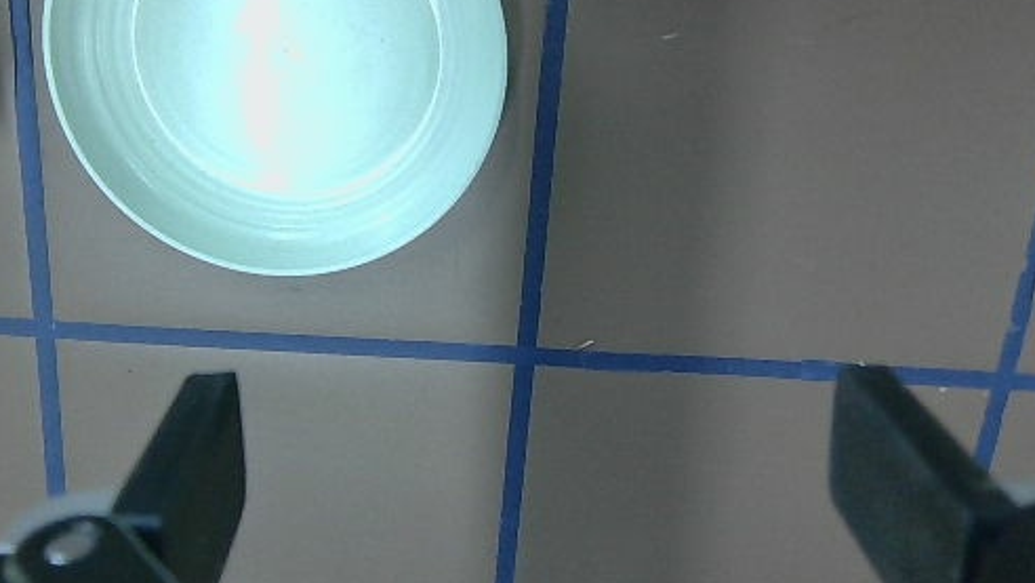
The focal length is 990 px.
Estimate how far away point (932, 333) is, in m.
0.480
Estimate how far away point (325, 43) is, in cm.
43.0
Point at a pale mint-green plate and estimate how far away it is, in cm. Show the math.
Location: (272, 32)
Opposite edges: (45, 46), (505, 46)
Size in pixels = 505 - 45 = 460 px
True size ~ 19.3 cm
Depth = focal length * true size / size in pixels = 990 * 19.3 / 460 = 41.5 cm
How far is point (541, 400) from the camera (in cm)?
49.3
